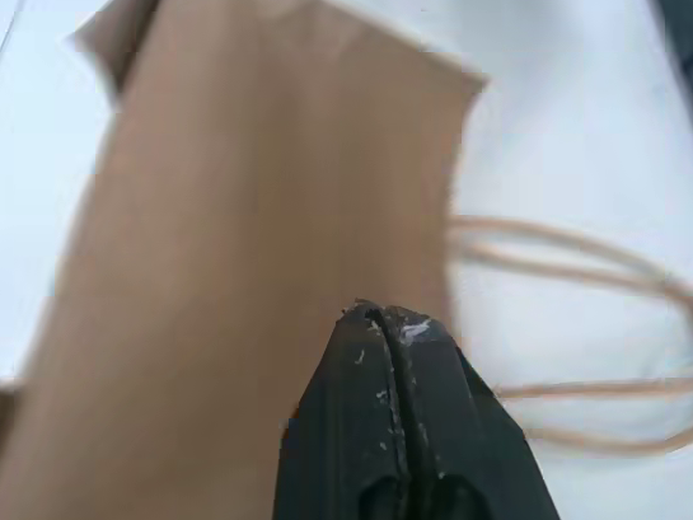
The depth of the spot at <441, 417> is 6.3 centimetres.
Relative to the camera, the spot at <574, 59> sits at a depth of 26.0 centimetres.
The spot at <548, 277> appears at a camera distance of 20.7 centimetres.
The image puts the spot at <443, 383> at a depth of 6.8 centimetres.
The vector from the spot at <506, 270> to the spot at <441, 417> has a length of 15.8 centimetres.
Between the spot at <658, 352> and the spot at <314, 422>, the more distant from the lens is the spot at <658, 352>.
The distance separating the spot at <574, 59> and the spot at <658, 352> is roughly 15.5 centimetres.
